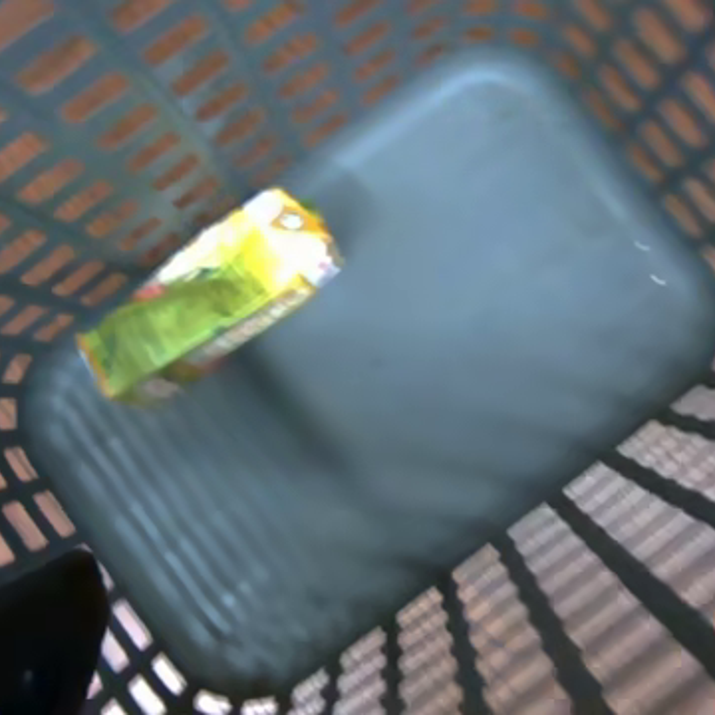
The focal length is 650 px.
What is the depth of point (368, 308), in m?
0.36
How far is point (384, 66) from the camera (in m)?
0.33
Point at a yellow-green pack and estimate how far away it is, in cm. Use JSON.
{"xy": [215, 294], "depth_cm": 31.3}
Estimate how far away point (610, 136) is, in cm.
34.8
